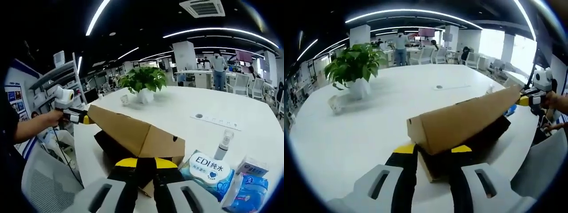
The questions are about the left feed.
Query: how far away is the spray bottle @ (222, 146) from the camera in this shot
1) 0.162 m 2) 0.303 m
Result: 1) 0.162 m
Query: Can you tell how far the lid @ (133, 130) is from the camera?
1) 0.168 m 2) 0.105 m
Result: 2) 0.105 m
Query: Report the depth difference of the wet wipes pack @ (208, 170) with respect to point (129, 125).
1) 0.053 m 2) 0.105 m 3) 0.014 m 4) 0.027 m
Result: 4) 0.027 m
Query: Which of these two is further from the camera: point (79, 163), point (223, 78)?
1) point (223, 78) 2) point (79, 163)
Result: 1) point (223, 78)
Query: Tell me how far into the scene point (100, 163) sits, measured from the camera.
1) 0.213 m 2) 0.420 m 3) 0.299 m
Result: 3) 0.299 m
